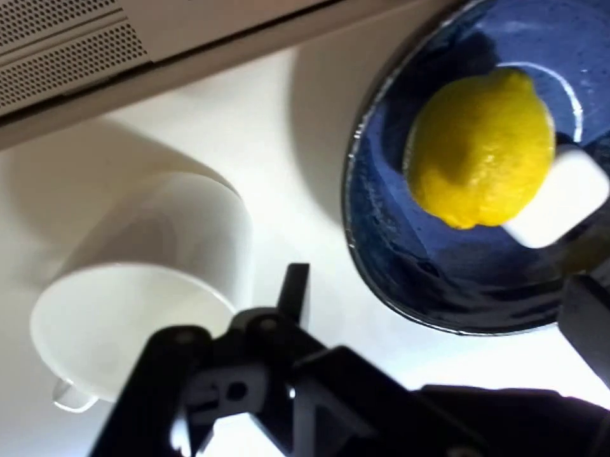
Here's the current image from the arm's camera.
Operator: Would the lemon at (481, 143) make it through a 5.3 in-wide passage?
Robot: Yes
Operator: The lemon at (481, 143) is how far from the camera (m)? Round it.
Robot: 0.20
